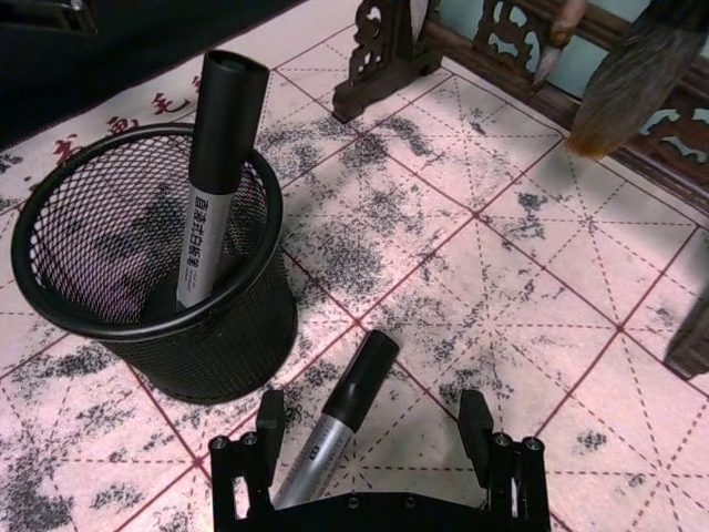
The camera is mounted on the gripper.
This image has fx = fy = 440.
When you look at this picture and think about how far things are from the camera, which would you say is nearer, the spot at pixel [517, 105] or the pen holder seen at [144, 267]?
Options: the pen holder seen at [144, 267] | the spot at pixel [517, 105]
the pen holder seen at [144, 267]
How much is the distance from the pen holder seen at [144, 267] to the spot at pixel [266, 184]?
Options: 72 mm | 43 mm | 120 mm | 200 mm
120 mm
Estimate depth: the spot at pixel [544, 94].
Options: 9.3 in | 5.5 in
9.3 in
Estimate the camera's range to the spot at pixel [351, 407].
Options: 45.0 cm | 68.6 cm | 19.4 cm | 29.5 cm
19.4 cm
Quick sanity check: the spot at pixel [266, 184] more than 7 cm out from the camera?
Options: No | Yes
Yes
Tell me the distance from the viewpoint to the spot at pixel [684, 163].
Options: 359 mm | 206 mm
206 mm
